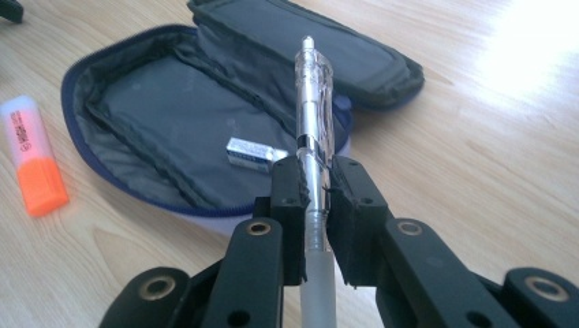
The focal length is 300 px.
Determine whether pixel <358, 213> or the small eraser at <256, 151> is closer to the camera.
pixel <358, 213>
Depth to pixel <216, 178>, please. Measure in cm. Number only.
21.1
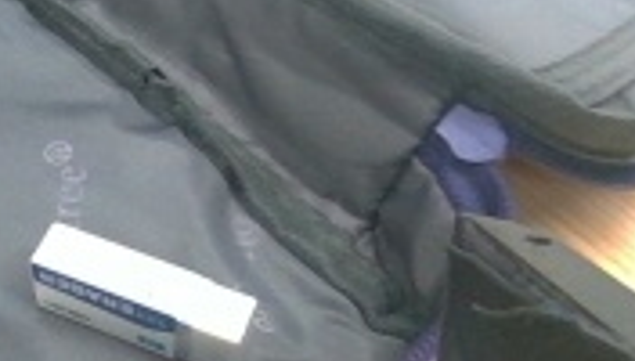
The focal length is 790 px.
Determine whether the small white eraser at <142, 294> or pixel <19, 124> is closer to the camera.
small white eraser at <142, 294>
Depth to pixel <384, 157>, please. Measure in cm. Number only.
17.2
